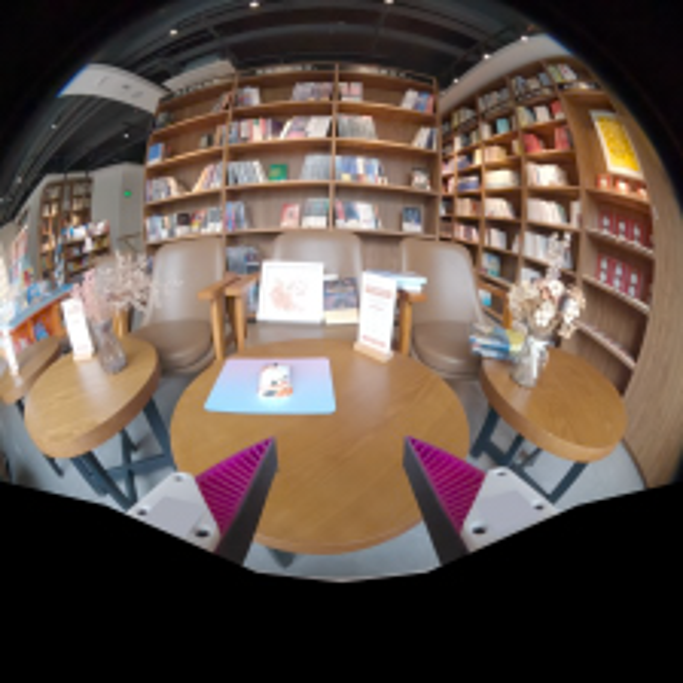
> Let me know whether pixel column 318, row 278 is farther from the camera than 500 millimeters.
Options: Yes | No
Yes
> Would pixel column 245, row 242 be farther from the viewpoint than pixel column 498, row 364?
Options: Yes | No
Yes
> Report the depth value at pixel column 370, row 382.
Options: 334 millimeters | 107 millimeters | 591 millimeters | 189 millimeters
591 millimeters
